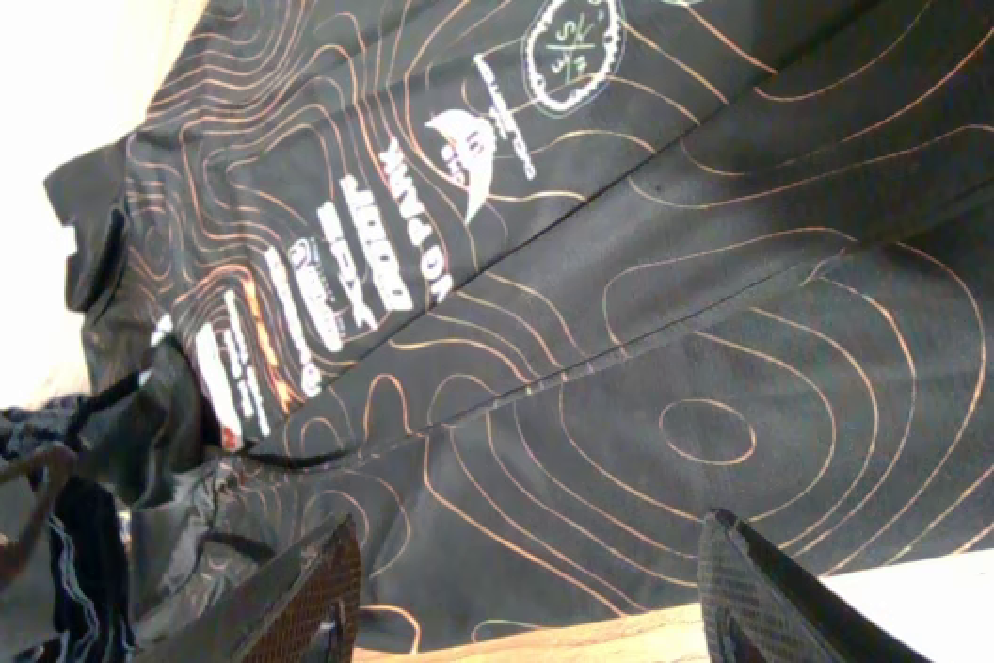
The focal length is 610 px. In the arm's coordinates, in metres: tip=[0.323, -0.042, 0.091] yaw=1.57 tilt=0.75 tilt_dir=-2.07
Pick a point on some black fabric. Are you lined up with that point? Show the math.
Black fabric: at (780, 321)
Spot straight below the gripper: (753, 432)
Gap right in the image ≈ 0.006 m
Gap up in the image ≈ 0.032 m
Image right, in the arm's axes = (cos(yaw), sin(yaw)) = (cos(1.57), sin(1.57)) = (0.001, 1.000)
Image up, in the arm's axes = (-sin(yaw), cos(yaw)) = (-1.000, 0.001)
Move = gap right * image right + gap up * image up = 0.006 * (0.001, 1.000) + 0.032 * (-1.000, 0.001) = (-0.032, 0.006) m
Target = tip + move = (0.323, -0.042) + (-0.032, 0.006) = (0.291, -0.036) m
Length of the move = sqrt((-0.032)^2 + 0.006^2) = 0.033 m
Lined up (within 0.02 m)? 0.033 >= 0.02, so no
